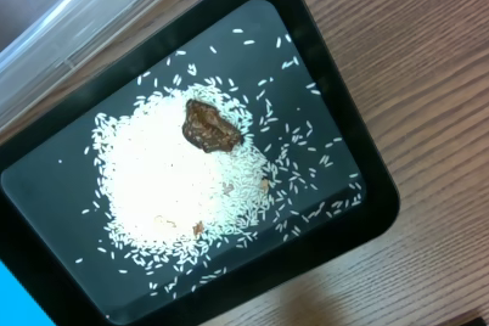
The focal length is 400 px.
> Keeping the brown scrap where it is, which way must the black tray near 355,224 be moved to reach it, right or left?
Left
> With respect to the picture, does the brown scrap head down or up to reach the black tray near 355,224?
Down
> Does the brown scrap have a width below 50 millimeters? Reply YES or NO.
YES
